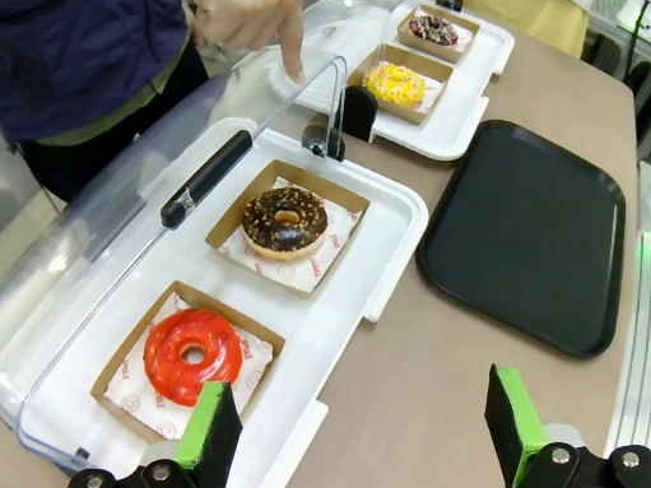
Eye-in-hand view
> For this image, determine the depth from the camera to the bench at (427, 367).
Approximately 44.9 centimeters.
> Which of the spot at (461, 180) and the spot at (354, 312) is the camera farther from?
Farther: the spot at (461, 180)
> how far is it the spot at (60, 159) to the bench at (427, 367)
~51.5 centimeters
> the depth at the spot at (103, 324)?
I'd say 44.0 centimeters.
